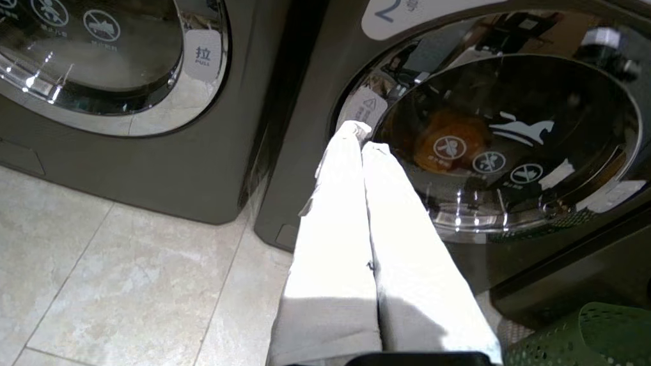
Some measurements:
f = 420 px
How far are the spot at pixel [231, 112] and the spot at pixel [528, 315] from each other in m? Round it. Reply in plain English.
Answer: Straight-line distance, the spot at pixel [231, 112] to the spot at pixel [528, 315]: 1.02 meters.
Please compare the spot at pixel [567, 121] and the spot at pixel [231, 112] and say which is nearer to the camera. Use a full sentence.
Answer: Weighing the spot at pixel [567, 121] against the spot at pixel [231, 112] for camera distance, the nearer is the spot at pixel [567, 121].
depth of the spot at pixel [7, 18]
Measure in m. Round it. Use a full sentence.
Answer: The distance between the lens and the spot at pixel [7, 18] is 0.69 meters.
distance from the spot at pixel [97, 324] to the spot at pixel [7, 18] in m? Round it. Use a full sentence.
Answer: Between the spot at pixel [97, 324] and the spot at pixel [7, 18], the distance is 0.67 meters.
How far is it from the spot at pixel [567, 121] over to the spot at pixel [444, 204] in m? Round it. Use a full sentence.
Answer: The straight-line distance between the spot at pixel [567, 121] and the spot at pixel [444, 204] is 0.30 meters.
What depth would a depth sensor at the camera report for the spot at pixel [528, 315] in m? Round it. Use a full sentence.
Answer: Looking through the camera, the spot at pixel [528, 315] is about 1.22 meters away.
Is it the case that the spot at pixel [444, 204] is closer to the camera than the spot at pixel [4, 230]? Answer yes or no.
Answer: Yes
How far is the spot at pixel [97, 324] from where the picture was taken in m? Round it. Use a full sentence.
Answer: From the viewpoint of this photo, the spot at pixel [97, 324] is 0.98 meters away.
